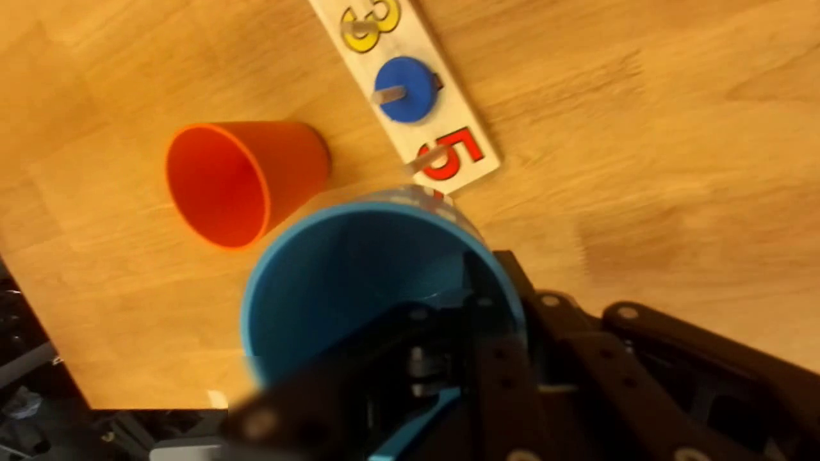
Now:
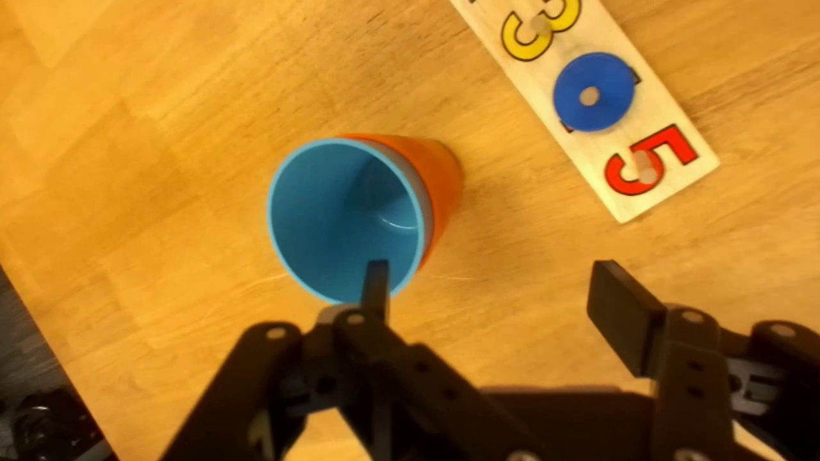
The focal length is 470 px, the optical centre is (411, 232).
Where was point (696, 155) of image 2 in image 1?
[482, 155]
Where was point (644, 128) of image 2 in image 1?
[446, 126]
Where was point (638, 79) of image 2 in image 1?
[441, 85]
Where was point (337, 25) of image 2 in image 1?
out of view
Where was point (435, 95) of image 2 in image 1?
[297, 67]
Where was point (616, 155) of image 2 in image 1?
[425, 144]
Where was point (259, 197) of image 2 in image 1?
[157, 132]
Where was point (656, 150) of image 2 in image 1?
[454, 146]
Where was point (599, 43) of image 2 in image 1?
[413, 48]
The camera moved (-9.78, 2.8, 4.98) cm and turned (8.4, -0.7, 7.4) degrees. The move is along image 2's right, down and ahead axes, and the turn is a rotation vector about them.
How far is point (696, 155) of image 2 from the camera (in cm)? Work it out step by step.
Same point in image 1: (482, 155)
Lens distortion: small
With the camera's turn undone = (482, 155) rotated by (-8.4, 0.7, -7.4) degrees = (481, 216)
Shift in x = 481 − 696 = -215 px
Pixels from centre = 481 − 411 = 70 px
Depth = (focal length × move right − pixels from centre × move ahead) ÷ shift = (470 × (-9.78) − 70 × 4.98) ÷ (-215) = (-4596.6 − 348.6) ÷ (-215) = -4945.2 ÷ (-215) = 23.0 cm
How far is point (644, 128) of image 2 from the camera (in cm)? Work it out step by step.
Same point in image 1: (446, 126)
Lens distortion: small
With the camera's turn undone = (446, 126) rotated by (-8.4, 0.7, -7.4) degrees = (442, 192)
Shift in x = 442 − 644 = -202 px
Pixels from centre = 442 − 411 = 31 px
Depth = (focal length × move right − pixels from centre × move ahead) ÷ shift = (470 × (-9.78) − 31 × 4.98) ÷ (-202) = (-4596.6 − 154.38) ÷ (-202) = -4750.98 ÷ (-202) = 23.5 cm
